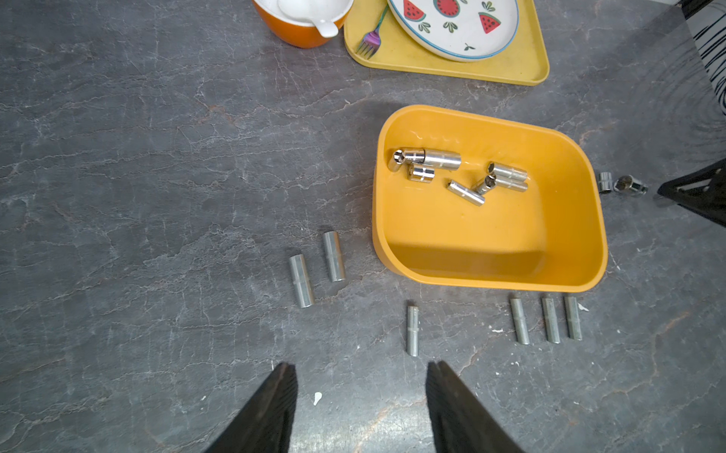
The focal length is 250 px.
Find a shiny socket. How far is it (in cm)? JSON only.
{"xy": [470, 195], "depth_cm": 30.3}
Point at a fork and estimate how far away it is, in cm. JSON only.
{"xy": [369, 46], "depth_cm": 32.8}
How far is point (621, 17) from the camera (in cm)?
46.3
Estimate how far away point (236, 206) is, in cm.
26.0
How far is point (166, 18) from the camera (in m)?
0.289
